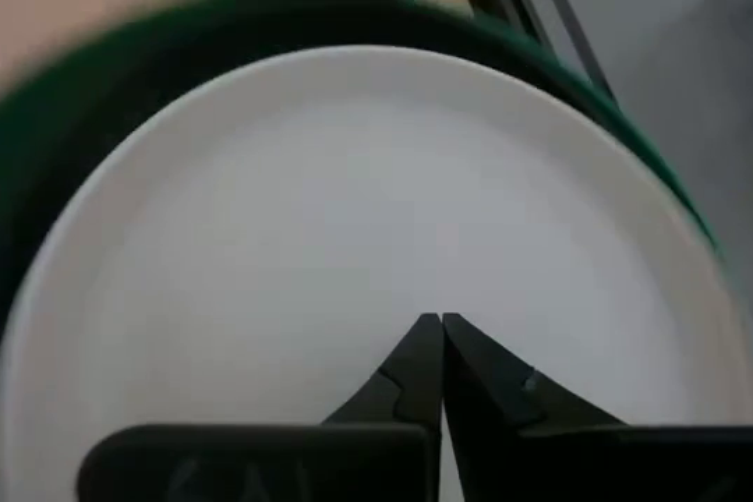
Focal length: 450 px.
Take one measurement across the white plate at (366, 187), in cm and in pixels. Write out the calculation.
Real size ≈ 20.6 cm
Opposite edges: (20, 295), (688, 218)
Size in pixels = √((688 − 20)² + (295 − 218)²) = 672 px
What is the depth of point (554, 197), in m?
0.173
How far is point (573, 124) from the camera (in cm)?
16.7
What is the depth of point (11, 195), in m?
0.114
